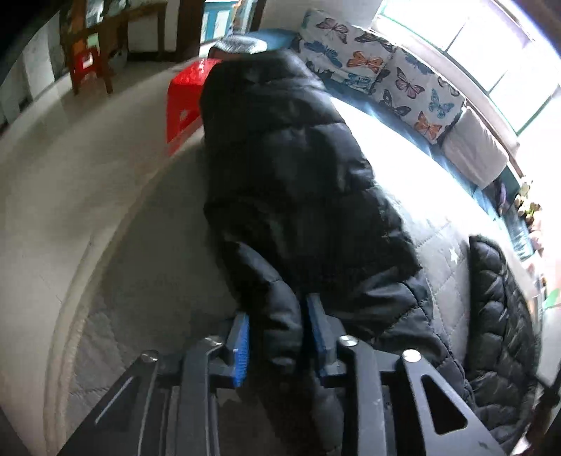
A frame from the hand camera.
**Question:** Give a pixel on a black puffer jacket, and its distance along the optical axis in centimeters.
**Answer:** (291, 168), 13 centimetres

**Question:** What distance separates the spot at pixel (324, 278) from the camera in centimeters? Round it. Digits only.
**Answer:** 12

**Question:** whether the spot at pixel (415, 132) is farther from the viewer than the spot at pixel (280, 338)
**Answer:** Yep.

